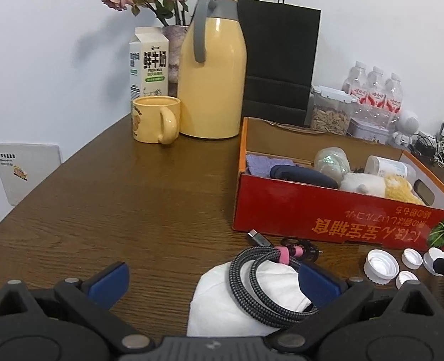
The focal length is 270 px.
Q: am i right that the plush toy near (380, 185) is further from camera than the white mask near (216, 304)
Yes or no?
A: yes
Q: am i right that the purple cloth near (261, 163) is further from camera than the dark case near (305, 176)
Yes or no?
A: yes
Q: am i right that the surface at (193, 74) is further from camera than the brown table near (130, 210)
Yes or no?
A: yes
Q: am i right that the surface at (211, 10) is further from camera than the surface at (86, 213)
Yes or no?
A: yes
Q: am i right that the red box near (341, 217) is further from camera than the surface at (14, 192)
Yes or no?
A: no
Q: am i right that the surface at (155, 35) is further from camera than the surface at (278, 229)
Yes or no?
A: yes
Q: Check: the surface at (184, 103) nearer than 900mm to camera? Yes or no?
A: yes
